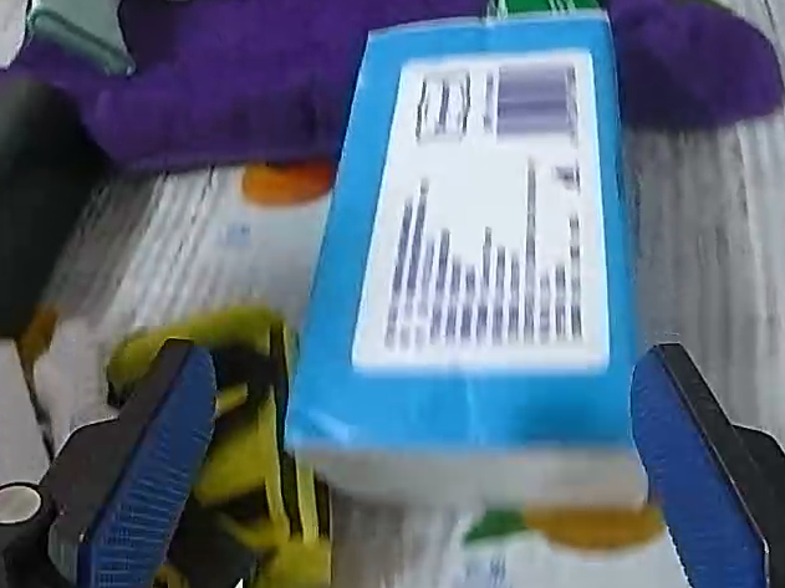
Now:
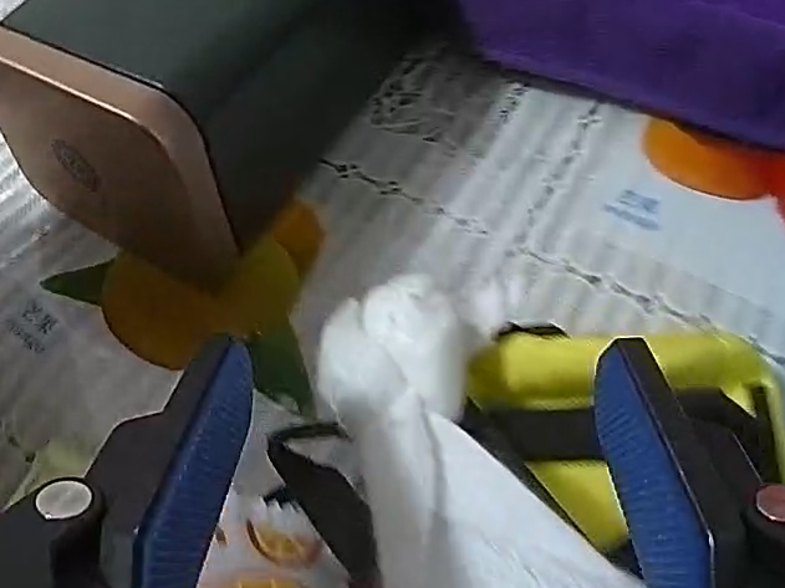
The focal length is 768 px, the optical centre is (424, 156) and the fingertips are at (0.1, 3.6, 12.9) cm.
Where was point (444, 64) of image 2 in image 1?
[120, 180]
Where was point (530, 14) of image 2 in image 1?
[143, 135]
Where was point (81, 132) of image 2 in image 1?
out of view
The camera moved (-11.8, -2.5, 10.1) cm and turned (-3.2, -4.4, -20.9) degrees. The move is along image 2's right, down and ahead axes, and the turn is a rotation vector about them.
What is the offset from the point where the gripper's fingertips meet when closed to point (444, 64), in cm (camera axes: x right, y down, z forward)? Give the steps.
Same point in image 1: (120, 180)
Lens distortion: too large to triangulate
Depth ~ 25.8 cm
Right of the camera = (x - centre x) * depth / focal length = (444 - 424) * 25.8 / 768 = 0.7 cm
Down from the camera = (y - centre y) * depth / focal length = (64 - 156) * 25.8 / 768 = -3.1 cm
Offset = (right, down, depth) - fingertips = (0.7, -3.1, 25.8) - (0.1, 3.6, 12.9) = (0.6, -6.7, 12.9) cm
If I closed now, would that point be between the fingertips? no
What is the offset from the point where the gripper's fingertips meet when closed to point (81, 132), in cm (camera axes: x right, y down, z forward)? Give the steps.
Same point in image 1: out of view, so can't triangulate
Depth ~ 17.1 cm
Right of the camera ~ -8.2 cm
Down from the camera ~ -0.6 cm
Offset = (right, down, depth) - fingertips = (-8.2, -0.6, 17.1) - (0.1, 3.6, 12.9) = (-8.3, -4.2, 4.2) cm
If I closed now, would that point be between the fingertips? no
